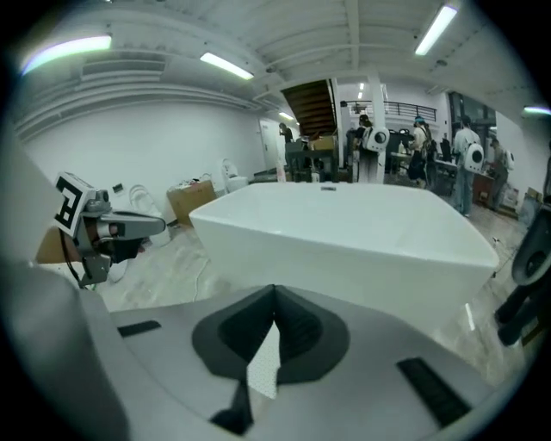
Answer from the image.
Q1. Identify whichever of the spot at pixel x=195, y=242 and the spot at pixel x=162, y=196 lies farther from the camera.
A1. The spot at pixel x=162, y=196.

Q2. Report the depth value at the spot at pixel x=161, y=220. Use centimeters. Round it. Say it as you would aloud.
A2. One hundred fifty-eight centimetres.

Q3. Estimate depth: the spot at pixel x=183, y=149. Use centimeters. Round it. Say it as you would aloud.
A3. Two hundred twenty-two centimetres.

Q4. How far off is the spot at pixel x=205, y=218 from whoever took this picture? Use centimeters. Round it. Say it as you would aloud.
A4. Sixty-five centimetres.

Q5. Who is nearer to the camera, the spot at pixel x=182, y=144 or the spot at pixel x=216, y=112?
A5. The spot at pixel x=182, y=144.

